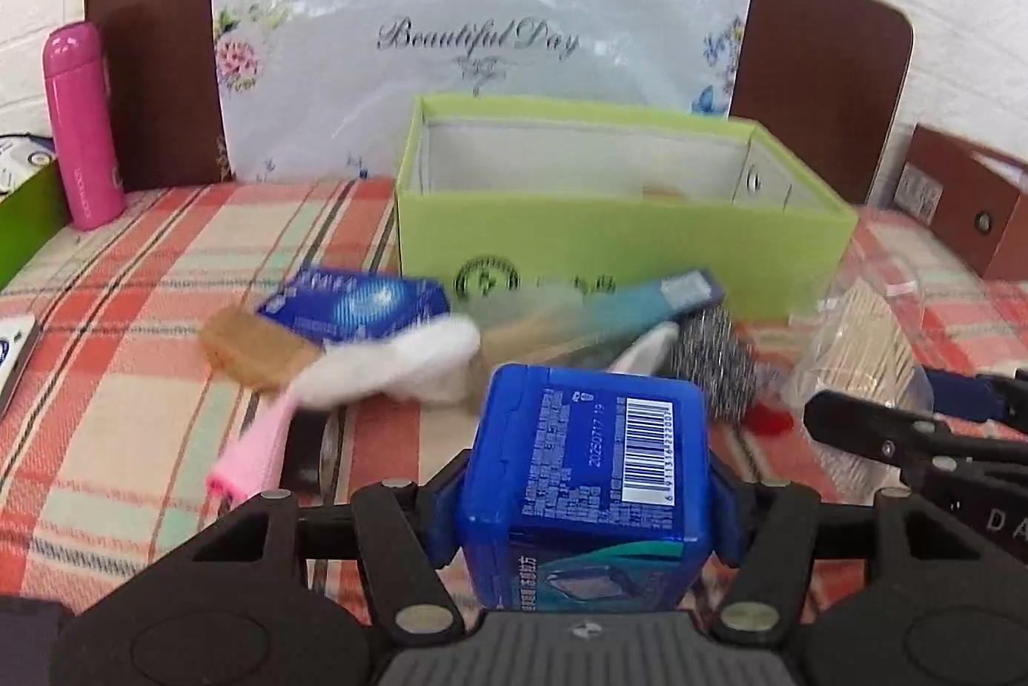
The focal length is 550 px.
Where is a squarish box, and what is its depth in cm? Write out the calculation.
Location: (586, 490)
Endpoints: (461, 486), (709, 491)
Apparent span = √((709 − 461)² + (491 − 486)²) = 248 px
Real span ≈ 5.1 cm
Distance = focal length × real span / apparent span = 550 × 5.1 / 248 = 11.3 cm
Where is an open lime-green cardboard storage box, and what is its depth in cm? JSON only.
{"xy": [623, 236], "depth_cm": 29.2}
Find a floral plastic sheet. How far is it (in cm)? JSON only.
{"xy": [482, 36], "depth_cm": 41.4}
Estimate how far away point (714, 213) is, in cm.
29.3
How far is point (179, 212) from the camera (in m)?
0.377
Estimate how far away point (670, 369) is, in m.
0.259
